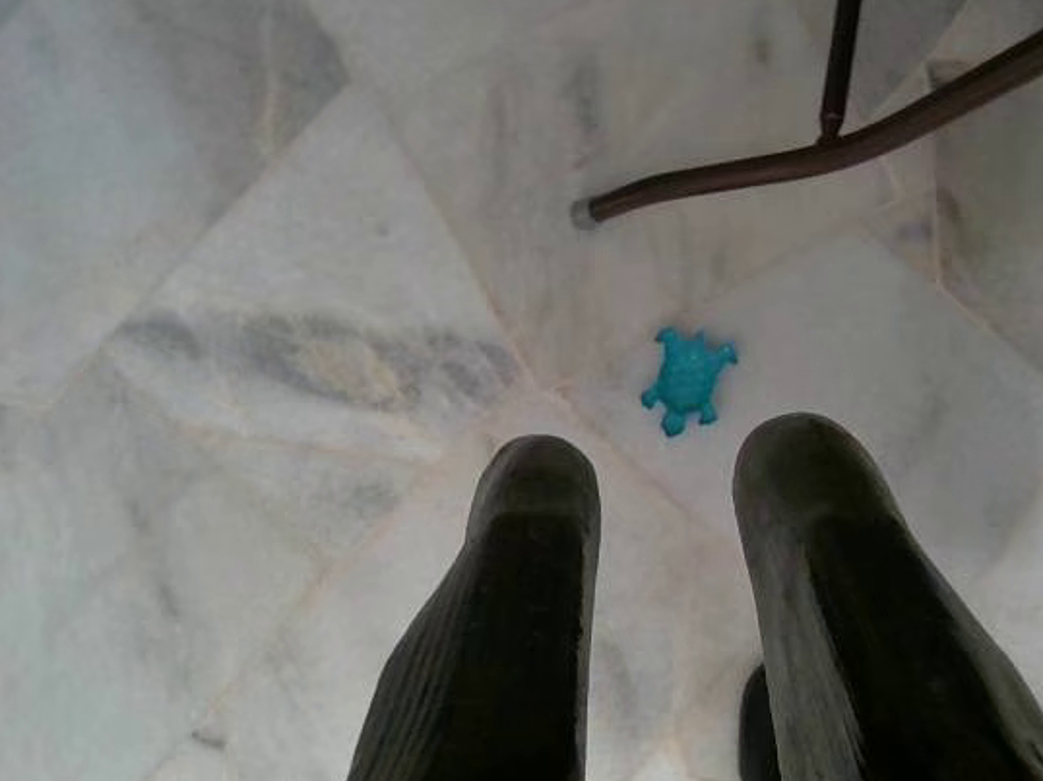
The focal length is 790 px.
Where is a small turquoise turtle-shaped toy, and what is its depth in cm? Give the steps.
Pixel: (687, 376)
Edge pixels: (674, 436), (701, 331)
Size in the image = √((701 − 674)² + (436 − 331)²) = 108 px
Real size ≈ 8.7 cm
Distance from the camera = focal length × real size ÷ size in the image = 790 × 8.7 ÷ 108 = 63.6 cm
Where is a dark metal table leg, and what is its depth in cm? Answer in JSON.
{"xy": [863, 132], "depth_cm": 54.9}
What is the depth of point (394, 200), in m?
0.673
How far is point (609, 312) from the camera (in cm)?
64.4
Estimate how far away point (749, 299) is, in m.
0.634
